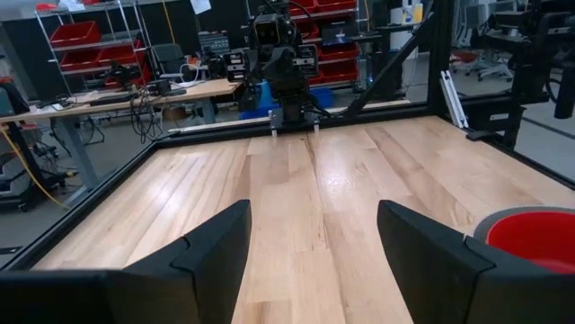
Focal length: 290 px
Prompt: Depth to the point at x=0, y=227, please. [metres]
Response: 2.39

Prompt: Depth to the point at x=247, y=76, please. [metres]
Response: 0.56

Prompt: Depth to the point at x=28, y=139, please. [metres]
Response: 2.82

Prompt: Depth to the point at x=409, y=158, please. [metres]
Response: 0.56

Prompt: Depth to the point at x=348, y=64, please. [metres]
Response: 4.80

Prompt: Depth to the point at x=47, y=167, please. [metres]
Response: 2.98

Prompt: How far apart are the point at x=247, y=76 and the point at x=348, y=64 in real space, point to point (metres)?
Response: 4.61

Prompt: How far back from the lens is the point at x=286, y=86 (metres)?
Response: 0.70

